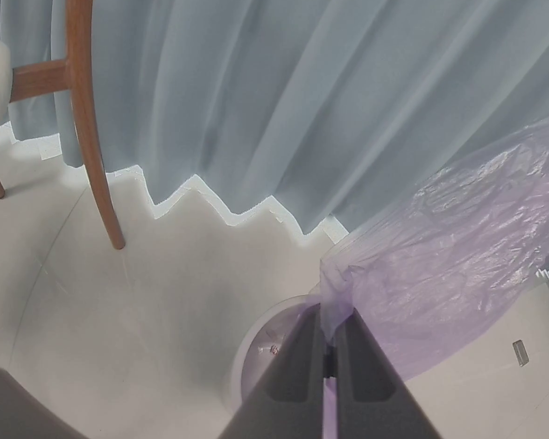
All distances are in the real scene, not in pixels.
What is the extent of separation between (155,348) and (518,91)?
3.054 ft

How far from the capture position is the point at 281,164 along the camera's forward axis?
1.793ft

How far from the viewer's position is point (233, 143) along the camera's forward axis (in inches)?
19.49

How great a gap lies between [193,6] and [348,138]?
34.6cm

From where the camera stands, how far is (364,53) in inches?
13.44

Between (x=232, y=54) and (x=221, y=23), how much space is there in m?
0.070

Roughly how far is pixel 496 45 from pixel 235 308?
2.457 feet

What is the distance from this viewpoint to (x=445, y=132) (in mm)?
399

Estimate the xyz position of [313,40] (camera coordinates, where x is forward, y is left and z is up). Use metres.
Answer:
(0.272, -0.045, 0.241)

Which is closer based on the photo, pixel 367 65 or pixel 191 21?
pixel 191 21

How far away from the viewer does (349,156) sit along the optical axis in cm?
45.6

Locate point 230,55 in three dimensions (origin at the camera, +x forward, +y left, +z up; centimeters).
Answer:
(36.3, 8.6, 27.6)

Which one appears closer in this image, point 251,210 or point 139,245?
point 139,245

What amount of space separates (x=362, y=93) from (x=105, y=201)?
1.537 feet

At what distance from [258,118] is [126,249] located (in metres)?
0.387

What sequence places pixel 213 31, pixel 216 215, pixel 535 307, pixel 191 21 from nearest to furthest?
pixel 191 21 → pixel 213 31 → pixel 216 215 → pixel 535 307

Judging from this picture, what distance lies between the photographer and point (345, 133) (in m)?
0.439

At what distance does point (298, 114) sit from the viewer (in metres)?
0.410

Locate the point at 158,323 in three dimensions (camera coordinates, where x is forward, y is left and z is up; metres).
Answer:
(0.448, 0.227, -0.201)

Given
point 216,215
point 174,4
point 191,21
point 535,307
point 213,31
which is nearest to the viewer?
point 174,4

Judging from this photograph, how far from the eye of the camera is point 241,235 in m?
0.624

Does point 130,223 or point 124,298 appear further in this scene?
point 130,223

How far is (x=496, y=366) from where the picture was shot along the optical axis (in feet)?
1.922
